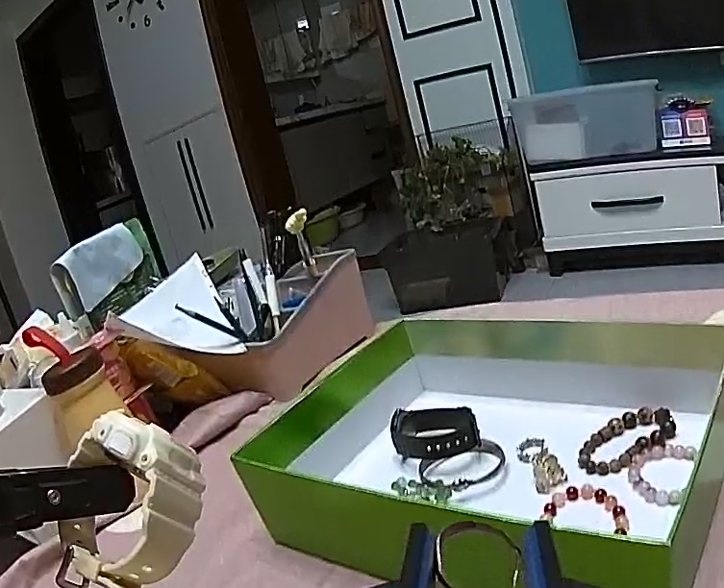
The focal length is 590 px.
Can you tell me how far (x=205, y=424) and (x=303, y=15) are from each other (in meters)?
4.310

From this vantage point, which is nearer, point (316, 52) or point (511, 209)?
point (511, 209)

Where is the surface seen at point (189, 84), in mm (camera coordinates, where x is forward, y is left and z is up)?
(2822, 909, 1083)

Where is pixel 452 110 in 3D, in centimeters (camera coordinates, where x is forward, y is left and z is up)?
(223.9, -32.7, 72.6)

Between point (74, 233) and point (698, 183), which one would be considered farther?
point (74, 233)

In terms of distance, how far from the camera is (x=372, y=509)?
0.956 feet

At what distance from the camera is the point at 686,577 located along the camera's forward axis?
0.220 m

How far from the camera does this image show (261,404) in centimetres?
60.8

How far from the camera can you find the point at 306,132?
3.449m

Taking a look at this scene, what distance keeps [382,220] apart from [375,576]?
3596 mm

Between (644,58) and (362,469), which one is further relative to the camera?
(644,58)

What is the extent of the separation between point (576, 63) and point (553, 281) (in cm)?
83.0

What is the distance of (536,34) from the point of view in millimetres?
1994

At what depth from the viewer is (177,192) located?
3138mm

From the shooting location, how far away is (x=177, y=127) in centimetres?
296.6

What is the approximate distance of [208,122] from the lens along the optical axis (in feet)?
9.365

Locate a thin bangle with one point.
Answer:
(481, 565)

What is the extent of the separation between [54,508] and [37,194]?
13.303 ft
